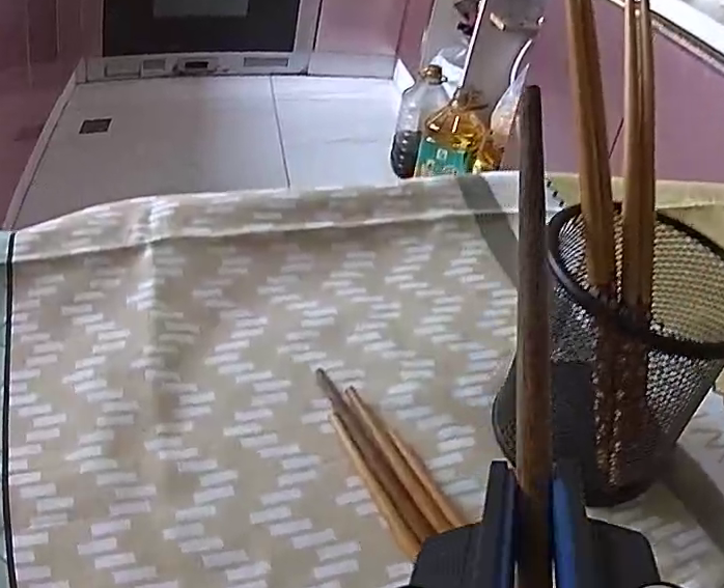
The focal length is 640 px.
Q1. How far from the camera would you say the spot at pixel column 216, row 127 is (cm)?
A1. 200.3 centimetres

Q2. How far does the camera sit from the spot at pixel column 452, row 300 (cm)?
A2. 33.6 centimetres

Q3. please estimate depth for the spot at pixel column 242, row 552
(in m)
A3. 0.216 metres

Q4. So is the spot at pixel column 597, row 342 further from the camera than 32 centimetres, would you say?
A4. No

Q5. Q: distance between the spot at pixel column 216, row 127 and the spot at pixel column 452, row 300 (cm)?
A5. 183.3 centimetres

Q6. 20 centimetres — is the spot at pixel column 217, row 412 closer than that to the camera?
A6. No

